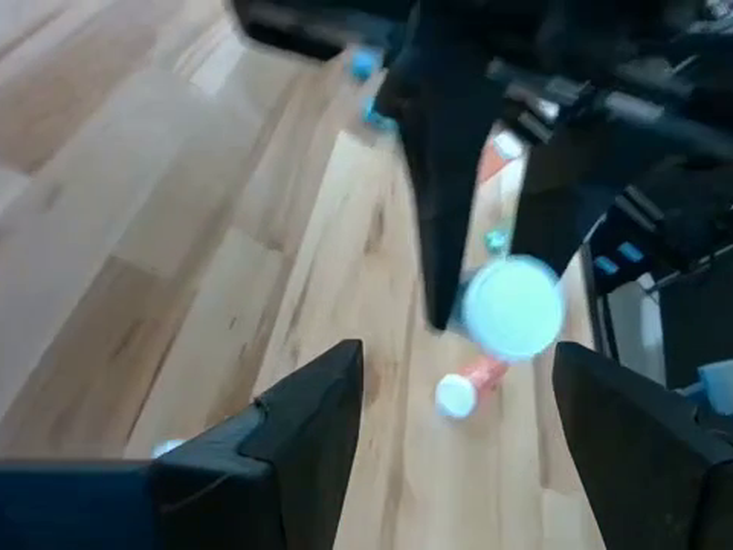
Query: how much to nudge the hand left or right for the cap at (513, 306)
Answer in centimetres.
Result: Right by 1.2 centimetres
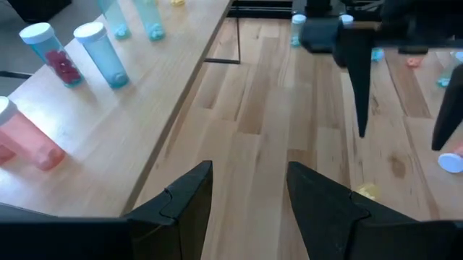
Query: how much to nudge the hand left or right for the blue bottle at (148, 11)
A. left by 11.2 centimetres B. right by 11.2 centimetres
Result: A.
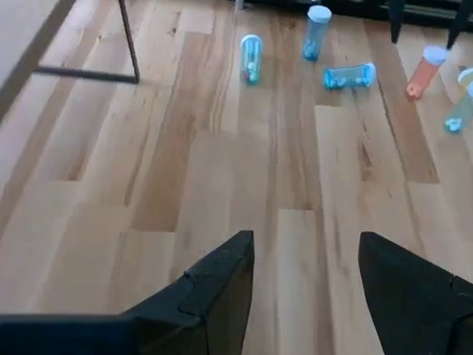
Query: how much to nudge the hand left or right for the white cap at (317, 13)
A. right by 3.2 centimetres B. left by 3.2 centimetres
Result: A.
